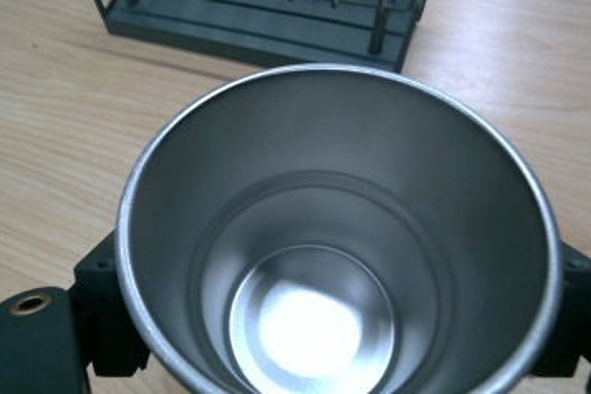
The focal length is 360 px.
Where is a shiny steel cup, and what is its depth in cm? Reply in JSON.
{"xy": [338, 240], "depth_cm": 11.1}
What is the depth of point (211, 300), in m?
0.093
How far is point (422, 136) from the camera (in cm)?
7.6
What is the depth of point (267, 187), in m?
0.094
